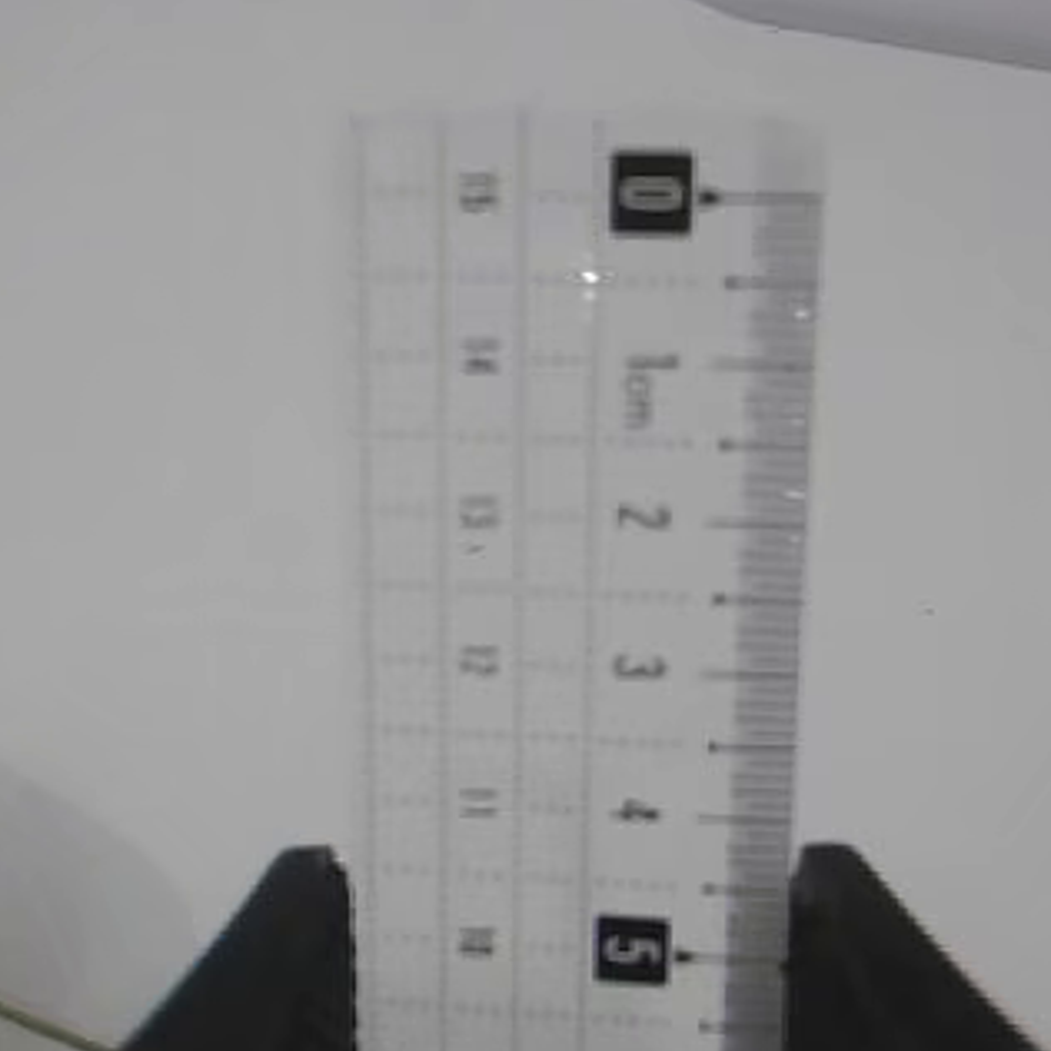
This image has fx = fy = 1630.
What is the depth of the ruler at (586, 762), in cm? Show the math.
True size ≈ 3.0 cm
Edge pixels: (365, 761), (794, 764)
Size in pixels = √((794 − 365)² + (764 − 761)²) = 429 px
Depth = focal length × true size ÷ size in pixels = 1630 × 3.0 ÷ 429 = 11.4 cm
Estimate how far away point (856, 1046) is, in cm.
9.0
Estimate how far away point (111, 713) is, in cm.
37.8
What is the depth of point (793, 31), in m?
0.771
